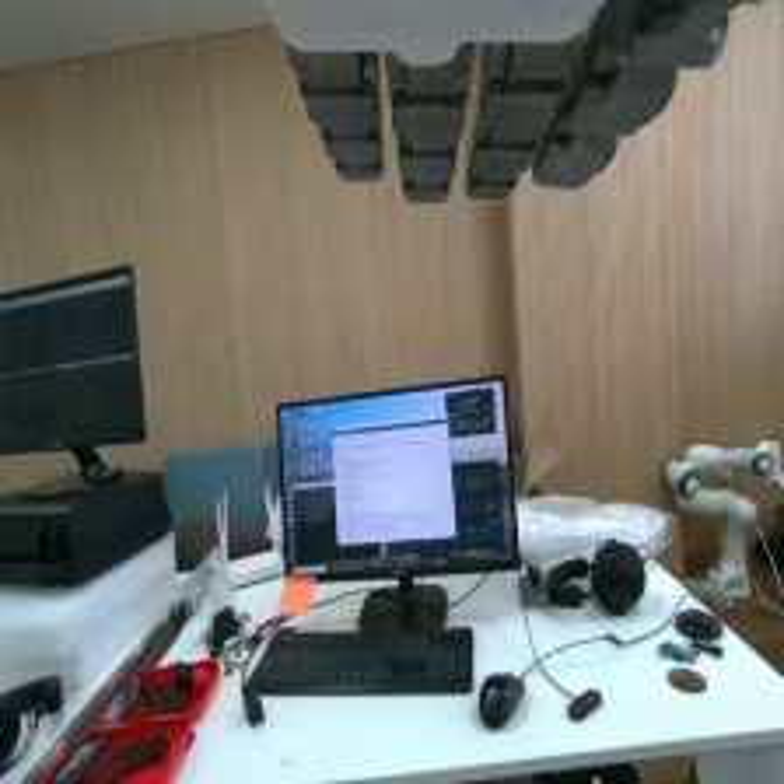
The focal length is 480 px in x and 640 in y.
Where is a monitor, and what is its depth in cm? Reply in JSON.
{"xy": [393, 488], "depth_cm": 109.7}
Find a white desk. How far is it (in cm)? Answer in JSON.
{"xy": [404, 743], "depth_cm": 77.3}
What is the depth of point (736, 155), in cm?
256.9
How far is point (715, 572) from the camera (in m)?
2.494
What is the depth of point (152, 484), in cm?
129.1
